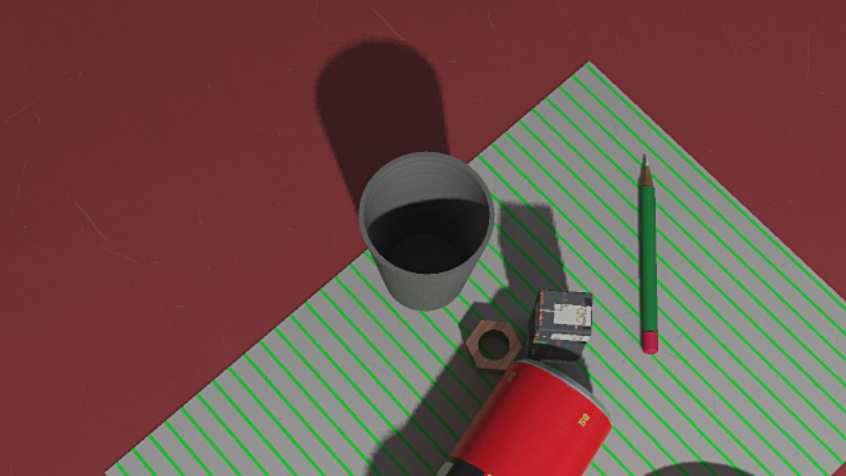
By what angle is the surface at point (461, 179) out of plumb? 7 degrees
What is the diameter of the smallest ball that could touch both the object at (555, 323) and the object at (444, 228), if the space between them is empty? 4.1 centimeters
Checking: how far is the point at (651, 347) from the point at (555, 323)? 9.9 centimeters
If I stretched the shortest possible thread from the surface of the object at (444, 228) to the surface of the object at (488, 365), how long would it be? 2.4 centimeters
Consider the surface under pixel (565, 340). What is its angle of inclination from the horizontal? 90 degrees
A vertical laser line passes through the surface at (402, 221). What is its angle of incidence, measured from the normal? 83 degrees
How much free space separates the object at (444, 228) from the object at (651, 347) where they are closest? 11.7 centimeters
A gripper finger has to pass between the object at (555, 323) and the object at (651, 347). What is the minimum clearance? 4.3 centimeters
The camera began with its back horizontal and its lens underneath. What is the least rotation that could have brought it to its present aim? 19 degrees
